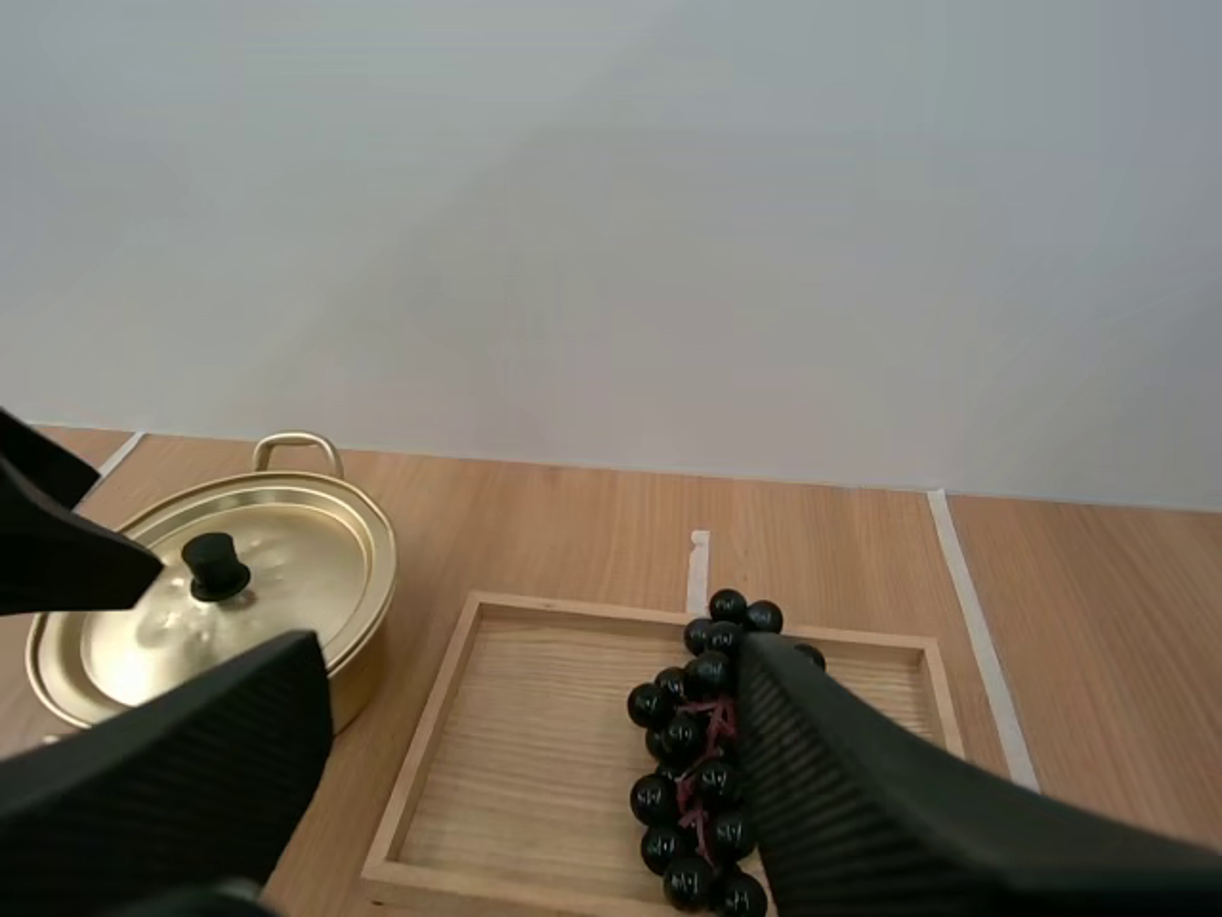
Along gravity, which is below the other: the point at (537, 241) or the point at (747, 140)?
the point at (537, 241)
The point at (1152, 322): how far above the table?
roughly 13.9 cm
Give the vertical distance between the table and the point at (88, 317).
roughly 10.5 cm
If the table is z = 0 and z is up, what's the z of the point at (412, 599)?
roughly 0.0 cm
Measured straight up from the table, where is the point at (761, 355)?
roughly 10.2 cm
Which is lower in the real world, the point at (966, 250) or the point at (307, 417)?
the point at (307, 417)
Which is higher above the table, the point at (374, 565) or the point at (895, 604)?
the point at (374, 565)
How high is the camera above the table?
roughly 34.8 cm
